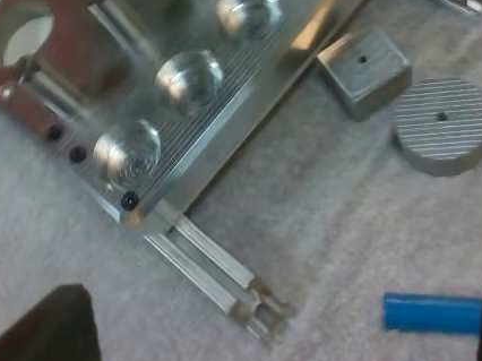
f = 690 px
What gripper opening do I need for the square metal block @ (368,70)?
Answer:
4.2 centimeters.
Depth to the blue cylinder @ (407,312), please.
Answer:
34.8 centimeters.
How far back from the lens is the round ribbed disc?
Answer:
37.1 centimeters.
